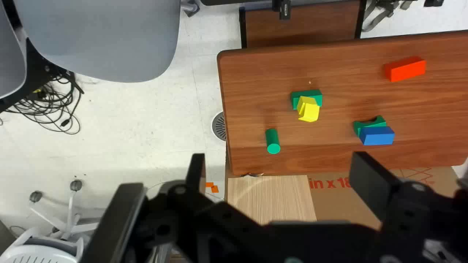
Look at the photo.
<question>If the image were displayed upside down on a monitor, which of the blue block at (376,135) or the orange block at (405,68) would a viewer see further up the screen?
(A) the blue block (B) the orange block</question>
<answer>(A)</answer>
<question>When the orange block at (405,68) is dragged toward the photo's centre, which side of it trails, left or right?
(A) right (B) left</question>
<answer>(A)</answer>
<question>Rotate the picture 90 degrees clockwise: which edge, bottom or top, is the orange block at (405,68) now closer to?
(A) top (B) bottom</question>
<answer>(B)</answer>
<question>Which of the image's two halves, right or left, should you print if you want the blue block at (376,135) out of the print?
(A) right (B) left</question>
<answer>(B)</answer>
